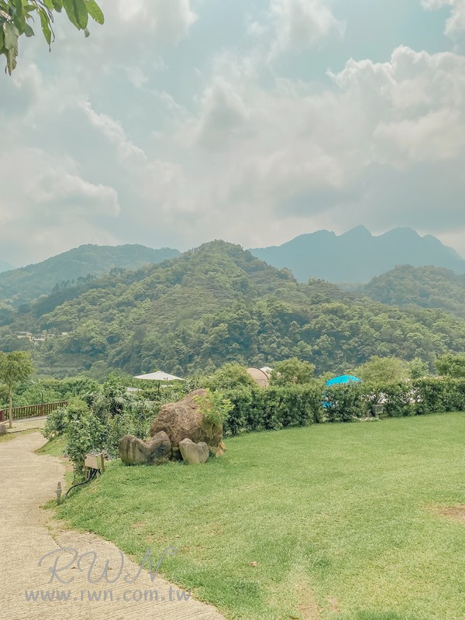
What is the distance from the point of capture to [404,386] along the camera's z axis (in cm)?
1388

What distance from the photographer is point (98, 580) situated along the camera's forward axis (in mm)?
3578

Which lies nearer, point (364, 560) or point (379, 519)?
point (364, 560)

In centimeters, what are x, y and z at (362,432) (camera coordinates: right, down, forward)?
(354, 333, 1079)

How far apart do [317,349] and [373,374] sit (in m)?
48.6

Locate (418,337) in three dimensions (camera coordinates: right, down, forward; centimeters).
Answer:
(3139, 465, 6688)

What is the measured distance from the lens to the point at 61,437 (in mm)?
12648

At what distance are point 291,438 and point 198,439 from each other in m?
3.03

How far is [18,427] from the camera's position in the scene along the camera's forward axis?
17906 millimetres

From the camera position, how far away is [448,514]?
185 inches

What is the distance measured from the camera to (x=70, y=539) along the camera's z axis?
15.6ft

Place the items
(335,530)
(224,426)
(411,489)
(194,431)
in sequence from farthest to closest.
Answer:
(224,426), (194,431), (411,489), (335,530)

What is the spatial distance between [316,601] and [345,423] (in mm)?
9915

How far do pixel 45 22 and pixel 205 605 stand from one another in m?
3.88

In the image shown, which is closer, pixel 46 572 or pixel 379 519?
pixel 46 572

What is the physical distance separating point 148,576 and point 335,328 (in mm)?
75329

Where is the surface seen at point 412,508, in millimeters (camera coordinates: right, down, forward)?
(2205, 2433, 4840)

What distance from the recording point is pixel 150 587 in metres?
3.45

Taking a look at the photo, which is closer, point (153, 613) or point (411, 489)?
point (153, 613)

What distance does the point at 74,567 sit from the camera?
3889 mm

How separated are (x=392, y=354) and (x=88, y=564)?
68254 mm

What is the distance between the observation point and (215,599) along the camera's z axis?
3209 millimetres

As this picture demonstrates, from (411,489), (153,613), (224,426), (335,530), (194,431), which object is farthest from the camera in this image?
(224,426)
